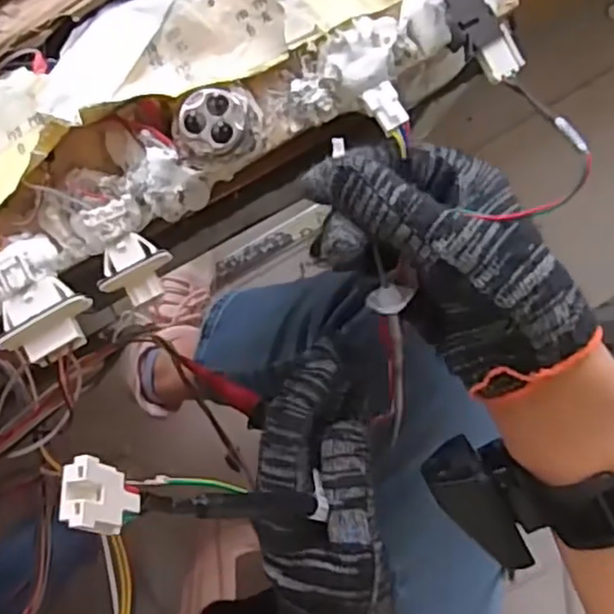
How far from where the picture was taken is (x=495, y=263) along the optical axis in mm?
281

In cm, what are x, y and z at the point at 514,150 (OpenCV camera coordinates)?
(31.9, -24.8, 112.2)

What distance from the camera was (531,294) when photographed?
282 mm

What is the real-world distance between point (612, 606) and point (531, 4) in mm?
977

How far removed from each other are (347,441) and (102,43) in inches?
8.36

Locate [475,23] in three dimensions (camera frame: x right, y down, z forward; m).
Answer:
(0.067, -0.118, 0.291)

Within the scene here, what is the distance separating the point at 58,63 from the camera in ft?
0.926

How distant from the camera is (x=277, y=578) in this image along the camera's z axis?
1.118 ft

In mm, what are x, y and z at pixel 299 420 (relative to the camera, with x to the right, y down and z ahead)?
(-6, 55, 341)

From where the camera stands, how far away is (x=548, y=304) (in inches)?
11.15

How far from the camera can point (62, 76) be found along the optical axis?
0.281m

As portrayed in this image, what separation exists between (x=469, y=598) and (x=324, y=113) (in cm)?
35.0

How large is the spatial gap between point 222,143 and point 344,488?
0.558 ft

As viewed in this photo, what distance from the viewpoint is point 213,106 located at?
0.908ft

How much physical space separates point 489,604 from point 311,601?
21.1 cm

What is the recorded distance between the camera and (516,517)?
345mm

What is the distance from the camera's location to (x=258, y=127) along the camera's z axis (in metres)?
0.292
